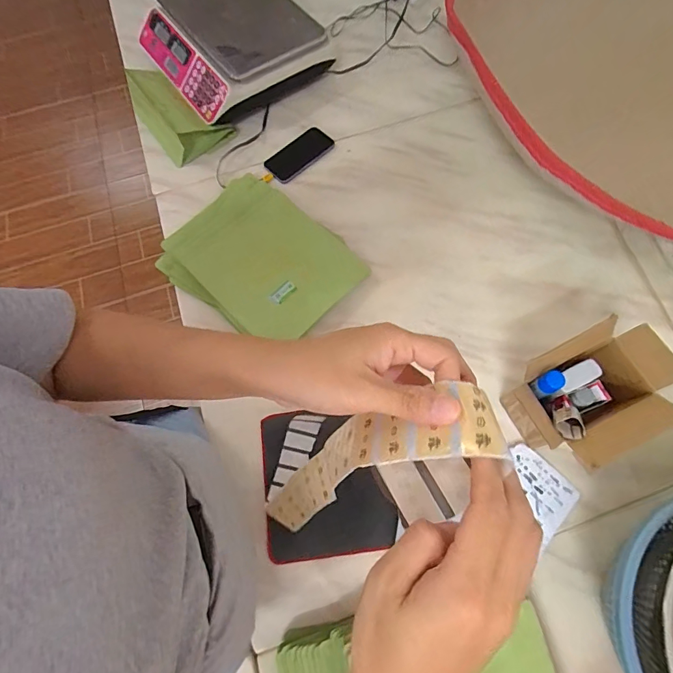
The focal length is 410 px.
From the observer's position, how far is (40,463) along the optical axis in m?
0.222

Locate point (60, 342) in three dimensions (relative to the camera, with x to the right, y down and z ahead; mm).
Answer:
(-197, 3, 290)

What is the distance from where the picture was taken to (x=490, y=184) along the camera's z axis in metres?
0.789

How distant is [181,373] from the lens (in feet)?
0.932

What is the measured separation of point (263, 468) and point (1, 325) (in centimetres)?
42.3

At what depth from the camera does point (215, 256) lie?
69.2 centimetres

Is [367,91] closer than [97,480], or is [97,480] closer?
[97,480]

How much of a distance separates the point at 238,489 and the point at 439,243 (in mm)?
533

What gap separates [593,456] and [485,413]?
365 mm

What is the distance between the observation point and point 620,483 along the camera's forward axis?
0.617 m

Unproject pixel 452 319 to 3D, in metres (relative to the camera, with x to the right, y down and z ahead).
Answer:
(0.194, -0.030, 0.688)

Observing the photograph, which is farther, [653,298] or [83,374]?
[653,298]

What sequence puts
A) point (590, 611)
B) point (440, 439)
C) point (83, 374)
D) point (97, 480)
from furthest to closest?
point (590, 611) > point (83, 374) > point (97, 480) > point (440, 439)

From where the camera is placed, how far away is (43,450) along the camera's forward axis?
228 mm

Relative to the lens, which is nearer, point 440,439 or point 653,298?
point 440,439

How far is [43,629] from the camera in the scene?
188mm

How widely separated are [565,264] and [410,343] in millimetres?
616

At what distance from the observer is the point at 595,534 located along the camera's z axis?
1.882 ft

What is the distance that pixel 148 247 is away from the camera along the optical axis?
148.4 cm

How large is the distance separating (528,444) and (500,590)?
472 mm

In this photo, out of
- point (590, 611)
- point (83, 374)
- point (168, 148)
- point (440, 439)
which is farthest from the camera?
point (168, 148)

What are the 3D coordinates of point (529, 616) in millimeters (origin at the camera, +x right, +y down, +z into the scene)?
(235, 340, 512)

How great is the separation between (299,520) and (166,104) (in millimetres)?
791
